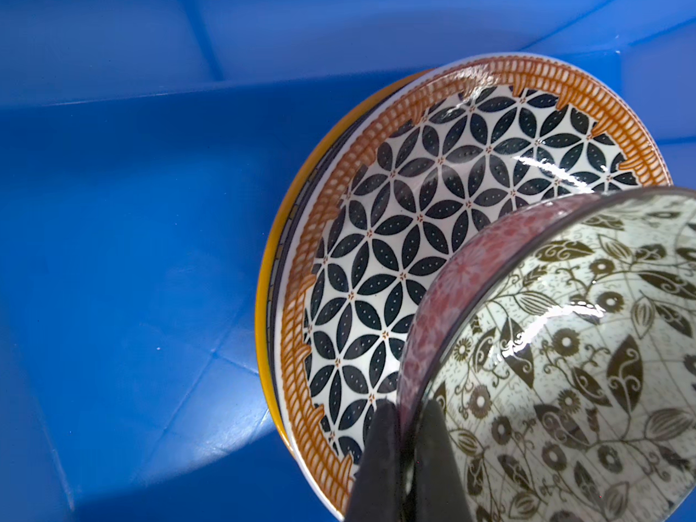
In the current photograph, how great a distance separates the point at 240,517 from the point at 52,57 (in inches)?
7.61

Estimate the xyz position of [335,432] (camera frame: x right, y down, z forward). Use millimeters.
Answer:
(-3, 62, 156)

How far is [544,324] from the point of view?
0.13 meters

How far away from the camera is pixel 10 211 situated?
159mm

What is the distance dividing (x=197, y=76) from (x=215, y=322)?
0.10 metres

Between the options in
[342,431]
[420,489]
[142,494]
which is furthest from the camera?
[142,494]

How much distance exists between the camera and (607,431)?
5.05 inches

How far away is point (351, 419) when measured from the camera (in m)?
0.16

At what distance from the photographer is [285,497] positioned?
0.674 ft

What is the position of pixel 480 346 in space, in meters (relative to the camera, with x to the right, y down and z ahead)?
(0.048, 0.028, 0.129)

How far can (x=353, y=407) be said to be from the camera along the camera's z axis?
0.544 ft

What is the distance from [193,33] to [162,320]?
0.12 meters

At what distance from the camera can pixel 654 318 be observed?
11.8 centimetres

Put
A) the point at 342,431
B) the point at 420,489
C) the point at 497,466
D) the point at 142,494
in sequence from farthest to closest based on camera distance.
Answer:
the point at 142,494 > the point at 342,431 > the point at 497,466 > the point at 420,489

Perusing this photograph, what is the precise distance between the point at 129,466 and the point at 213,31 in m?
0.17

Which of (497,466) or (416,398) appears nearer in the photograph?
(416,398)

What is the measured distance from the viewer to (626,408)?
4.96 inches

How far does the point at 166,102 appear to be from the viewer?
0.16 meters

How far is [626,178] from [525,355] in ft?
0.35

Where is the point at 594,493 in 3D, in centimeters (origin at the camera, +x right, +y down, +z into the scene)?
(8.6, 7.5, 12.4)

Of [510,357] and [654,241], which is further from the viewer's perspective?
[510,357]

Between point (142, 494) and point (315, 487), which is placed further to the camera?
point (142, 494)

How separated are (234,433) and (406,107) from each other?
0.526 feet
